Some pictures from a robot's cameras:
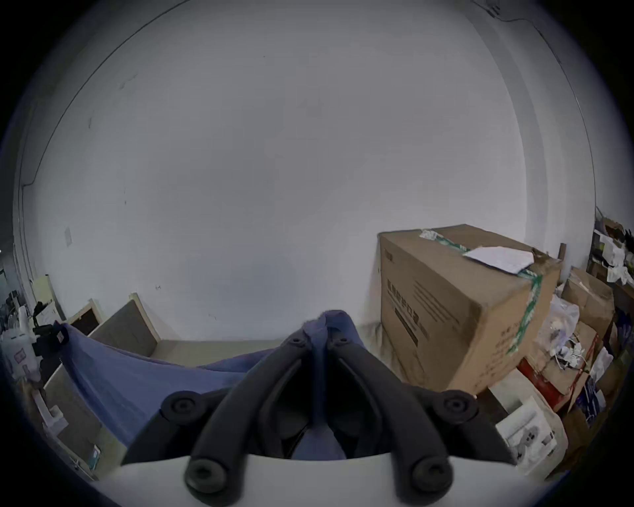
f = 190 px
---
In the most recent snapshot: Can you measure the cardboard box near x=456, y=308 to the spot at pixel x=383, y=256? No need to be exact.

approximately 490 millimeters

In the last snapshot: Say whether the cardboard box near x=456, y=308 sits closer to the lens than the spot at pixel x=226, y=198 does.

yes

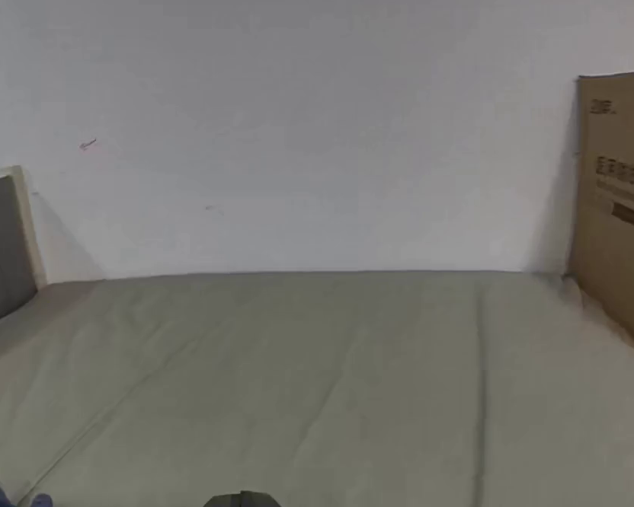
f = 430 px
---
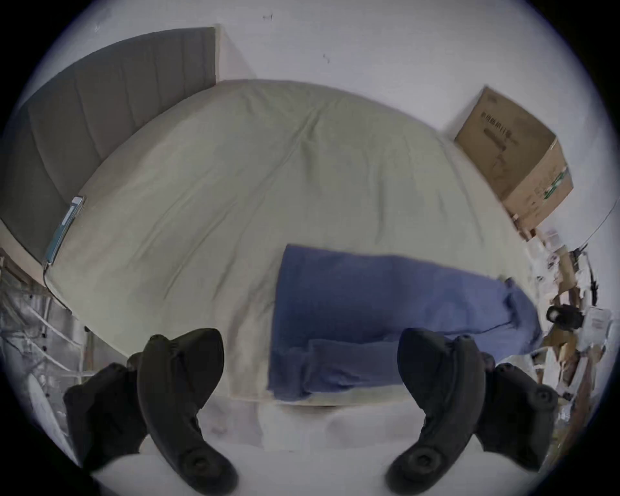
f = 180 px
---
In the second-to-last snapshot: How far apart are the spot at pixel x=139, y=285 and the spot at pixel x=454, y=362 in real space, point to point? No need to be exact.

approximately 794 millimeters

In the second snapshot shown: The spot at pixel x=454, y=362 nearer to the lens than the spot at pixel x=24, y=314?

yes

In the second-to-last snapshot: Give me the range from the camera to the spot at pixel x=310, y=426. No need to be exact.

approximately 506 millimeters

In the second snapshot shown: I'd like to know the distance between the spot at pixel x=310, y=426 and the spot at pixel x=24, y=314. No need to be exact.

approximately 838 millimeters

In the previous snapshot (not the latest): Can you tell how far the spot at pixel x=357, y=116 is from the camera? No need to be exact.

approximately 983 millimeters

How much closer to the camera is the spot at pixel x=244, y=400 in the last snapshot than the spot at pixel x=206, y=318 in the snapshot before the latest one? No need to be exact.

704 millimeters

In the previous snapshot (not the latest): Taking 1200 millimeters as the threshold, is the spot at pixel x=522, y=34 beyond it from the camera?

no

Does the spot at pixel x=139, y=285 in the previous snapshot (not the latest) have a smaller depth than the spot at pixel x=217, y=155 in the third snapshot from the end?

no

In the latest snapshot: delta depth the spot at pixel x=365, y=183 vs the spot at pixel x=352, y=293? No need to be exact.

approximately 103 millimeters

